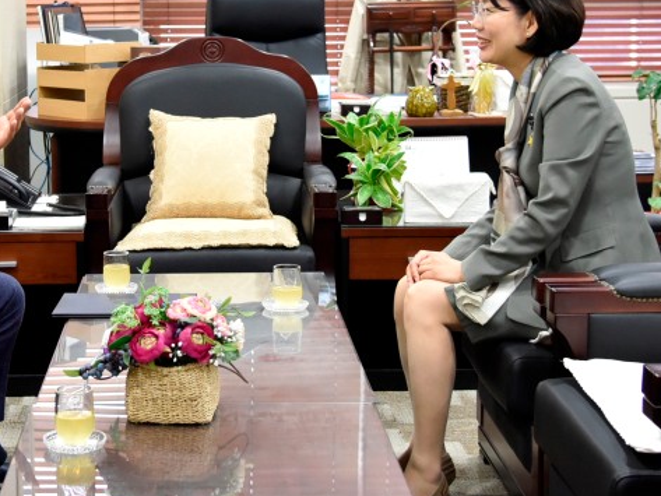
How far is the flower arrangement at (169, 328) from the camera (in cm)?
231.6
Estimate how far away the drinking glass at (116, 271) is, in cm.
320.5
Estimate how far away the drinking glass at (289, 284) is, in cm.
309.8
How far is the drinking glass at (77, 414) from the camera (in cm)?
224.8
